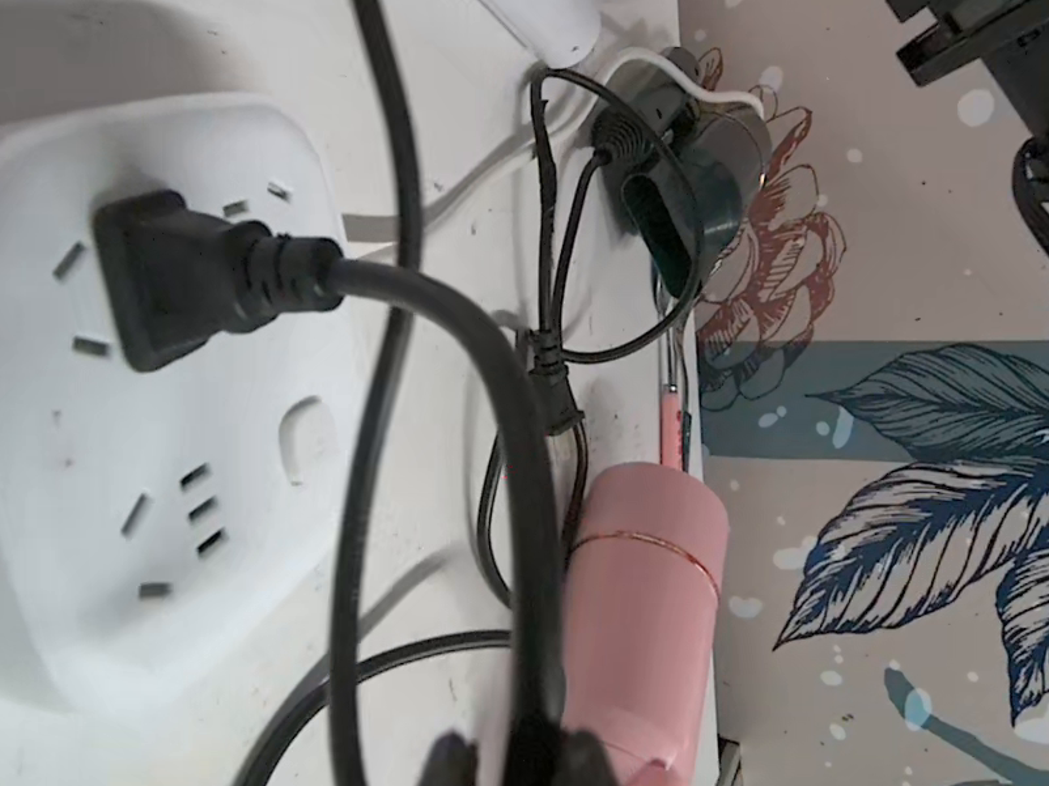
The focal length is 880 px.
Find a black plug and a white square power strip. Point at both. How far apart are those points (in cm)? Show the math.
Black plug: pixel (199, 273), depth ≈ 14.2 cm
White square power strip: pixel (113, 508), depth ≈ 14.5 cm
Offset across the image ≈ 3.9 cm
Depth offset = 14.5 − 14.2 = 0.3 cm
Straight-line distance = √(offset across the image² + depth offset²) = √(3.9² + 0.3²) = 3.9 cm
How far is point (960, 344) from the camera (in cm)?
61.8
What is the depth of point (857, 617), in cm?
66.2
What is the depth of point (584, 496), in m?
0.408
